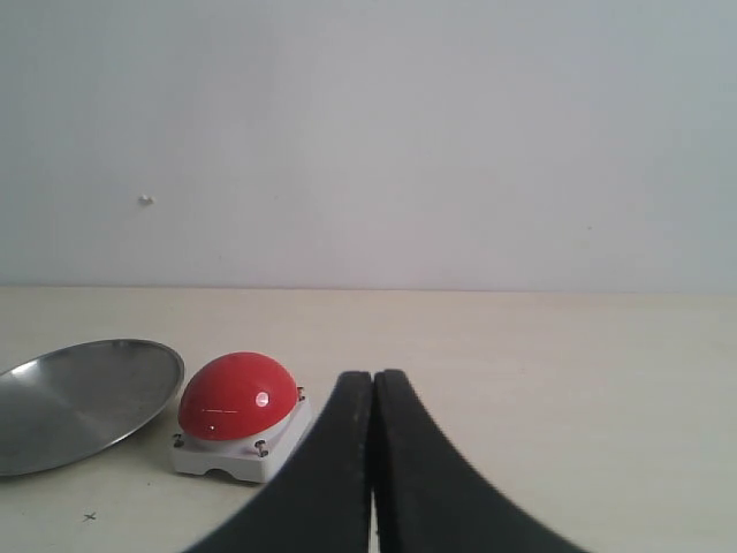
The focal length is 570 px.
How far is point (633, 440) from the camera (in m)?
0.436
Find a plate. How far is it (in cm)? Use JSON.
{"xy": [75, 400], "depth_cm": 53.6}
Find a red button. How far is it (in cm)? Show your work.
Location: (244, 392)
Edges: (182, 396), (297, 396)
Size in pixels = 297 - 182 = 115 px
Real size ≈ 8.8 cm
Distance from the camera = focal length × real size / size in pixels = 570 × 8.8 / 115 = 43.6 cm
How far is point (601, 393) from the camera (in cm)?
49.6
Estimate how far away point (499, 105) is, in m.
0.620
